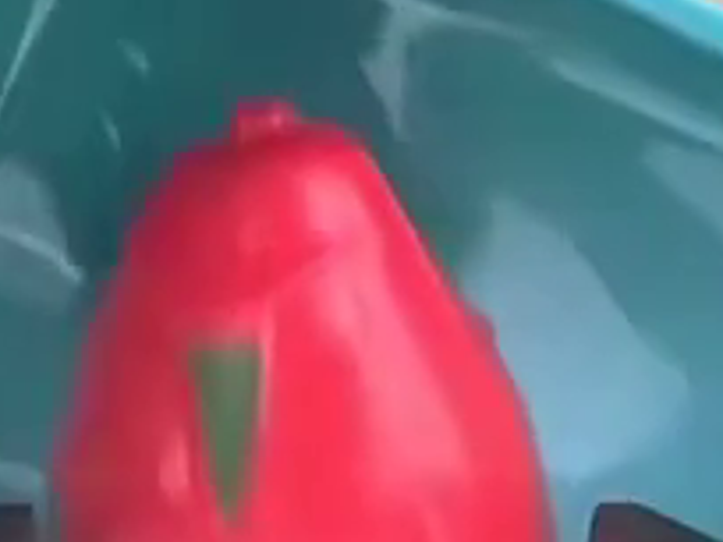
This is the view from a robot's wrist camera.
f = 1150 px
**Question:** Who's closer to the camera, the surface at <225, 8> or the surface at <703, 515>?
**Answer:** The surface at <225, 8>.

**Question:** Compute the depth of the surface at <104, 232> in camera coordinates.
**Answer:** 12 centimetres.

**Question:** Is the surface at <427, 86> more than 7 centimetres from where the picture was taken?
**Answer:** Yes.

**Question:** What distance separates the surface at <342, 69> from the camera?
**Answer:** 12 centimetres.

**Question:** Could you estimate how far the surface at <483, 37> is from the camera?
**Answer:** 12 centimetres.

